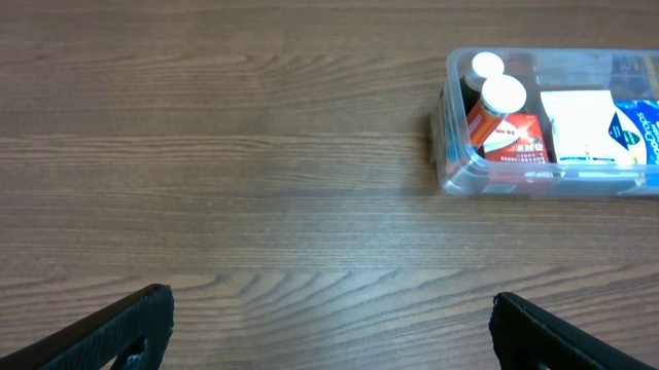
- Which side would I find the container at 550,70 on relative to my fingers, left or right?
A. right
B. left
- A
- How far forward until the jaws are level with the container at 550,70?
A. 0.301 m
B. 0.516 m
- A
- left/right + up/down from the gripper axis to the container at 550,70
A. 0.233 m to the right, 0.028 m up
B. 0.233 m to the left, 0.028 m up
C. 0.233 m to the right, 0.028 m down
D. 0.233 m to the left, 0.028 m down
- A
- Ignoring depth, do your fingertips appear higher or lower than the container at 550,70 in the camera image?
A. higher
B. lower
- B
